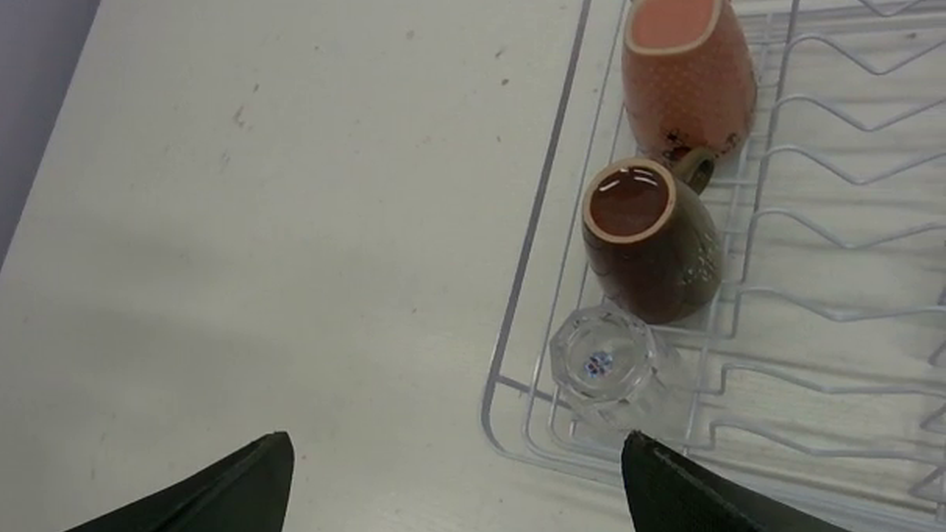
With image rows numbered from the top starting at zero, is the row number of the glossy salmon-pink mug at x=687, y=60 smaller than that of the dark brown mug at x=650, y=231? yes
After a quarter turn to the right, which edge would the glossy salmon-pink mug at x=687, y=60 be closer to, the bottom or top? bottom
With y measured upward from the image's bottom edge, which of the dark brown mug at x=650, y=231 or the glossy salmon-pink mug at x=687, y=60 comes first when sorting by y descending? the glossy salmon-pink mug
If the arm reached for the image centre instead of the glossy salmon-pink mug at x=687, y=60, which way would it be off from the glossy salmon-pink mug at x=687, y=60, right or left? left
